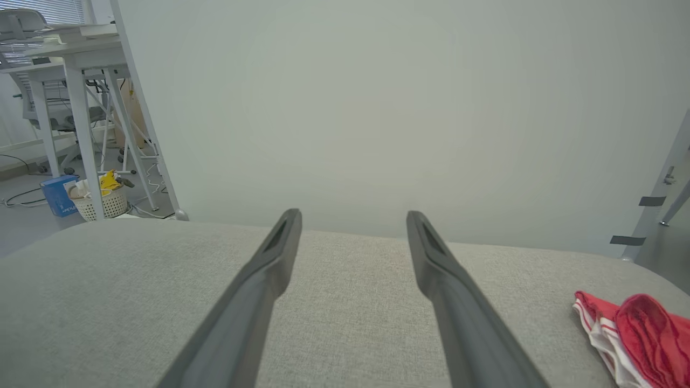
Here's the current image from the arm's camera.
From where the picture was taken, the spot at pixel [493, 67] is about 0.474 m away.
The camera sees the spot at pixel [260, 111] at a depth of 0.630 m.
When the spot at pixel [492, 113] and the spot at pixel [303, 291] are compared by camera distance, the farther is the spot at pixel [492, 113].
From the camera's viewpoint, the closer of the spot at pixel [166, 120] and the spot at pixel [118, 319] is the spot at pixel [118, 319].
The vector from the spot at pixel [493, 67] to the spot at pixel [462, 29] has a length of 0.088 m.
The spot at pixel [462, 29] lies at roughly 0.463 m from the camera.
